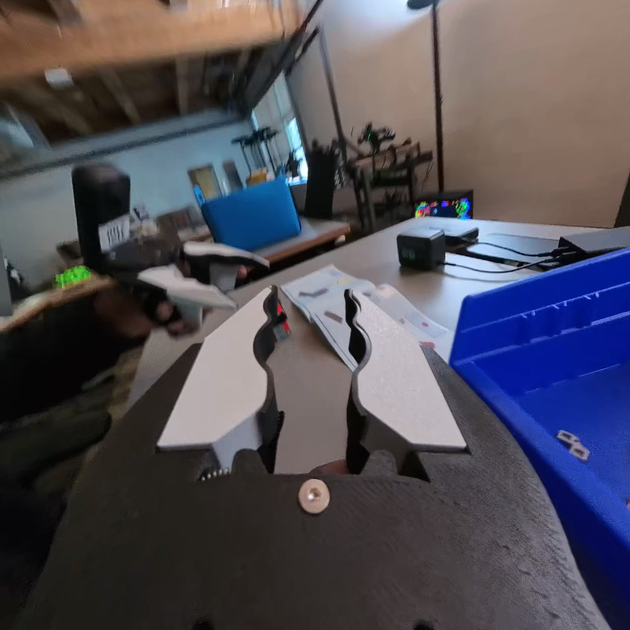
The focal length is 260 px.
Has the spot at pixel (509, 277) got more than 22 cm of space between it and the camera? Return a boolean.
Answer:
True
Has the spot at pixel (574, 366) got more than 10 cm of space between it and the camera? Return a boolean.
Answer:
True
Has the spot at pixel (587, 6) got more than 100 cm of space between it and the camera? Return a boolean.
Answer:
True
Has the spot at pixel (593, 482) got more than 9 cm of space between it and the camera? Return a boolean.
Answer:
True
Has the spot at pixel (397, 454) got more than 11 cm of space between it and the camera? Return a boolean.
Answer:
False
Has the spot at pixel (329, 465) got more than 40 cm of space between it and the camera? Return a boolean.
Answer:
False
